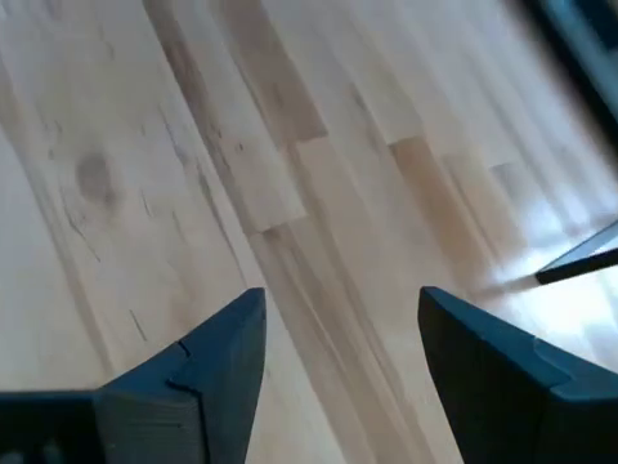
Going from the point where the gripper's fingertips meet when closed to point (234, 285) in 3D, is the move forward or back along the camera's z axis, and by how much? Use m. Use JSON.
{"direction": "forward", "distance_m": 0.126}

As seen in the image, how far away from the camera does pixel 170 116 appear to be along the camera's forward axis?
254 millimetres

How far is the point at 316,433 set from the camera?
0.735 feet

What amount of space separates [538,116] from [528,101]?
0.018 meters

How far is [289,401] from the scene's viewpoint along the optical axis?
0.224 m

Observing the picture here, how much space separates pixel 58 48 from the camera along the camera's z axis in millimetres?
242

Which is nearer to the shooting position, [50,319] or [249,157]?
[50,319]

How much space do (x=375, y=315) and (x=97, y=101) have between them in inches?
8.26

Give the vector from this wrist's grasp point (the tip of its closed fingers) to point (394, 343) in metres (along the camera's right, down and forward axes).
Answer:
(0.043, 0.051, 0.152)

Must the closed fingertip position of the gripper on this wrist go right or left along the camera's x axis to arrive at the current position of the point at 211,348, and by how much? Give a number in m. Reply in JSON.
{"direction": "left", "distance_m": 0.027}

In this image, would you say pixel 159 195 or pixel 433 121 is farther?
pixel 433 121

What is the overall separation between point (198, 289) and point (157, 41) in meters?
0.165

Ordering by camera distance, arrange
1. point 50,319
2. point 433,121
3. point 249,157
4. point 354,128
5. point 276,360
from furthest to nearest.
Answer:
1. point 433,121
2. point 354,128
3. point 249,157
4. point 276,360
5. point 50,319

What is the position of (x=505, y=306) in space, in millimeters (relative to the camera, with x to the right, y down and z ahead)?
(144, 55, 305)

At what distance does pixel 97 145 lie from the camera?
0.231 m

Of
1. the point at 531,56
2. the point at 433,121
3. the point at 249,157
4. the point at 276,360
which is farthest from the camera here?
the point at 531,56

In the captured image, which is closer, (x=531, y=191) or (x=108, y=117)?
(x=108, y=117)

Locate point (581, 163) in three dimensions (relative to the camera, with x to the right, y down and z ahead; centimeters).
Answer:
(26.4, -6.7, 40.2)

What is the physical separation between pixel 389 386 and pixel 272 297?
0.089 meters

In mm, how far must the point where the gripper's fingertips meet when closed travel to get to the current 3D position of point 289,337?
135

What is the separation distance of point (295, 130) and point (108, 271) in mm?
149

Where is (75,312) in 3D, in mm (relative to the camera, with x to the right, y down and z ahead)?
(-113, 39, 200)

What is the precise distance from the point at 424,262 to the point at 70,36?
10.47 inches

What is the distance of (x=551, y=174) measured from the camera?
37.8 cm

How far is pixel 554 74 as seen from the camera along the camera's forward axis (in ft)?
1.432

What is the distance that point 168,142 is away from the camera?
248 millimetres

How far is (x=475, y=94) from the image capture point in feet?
1.228
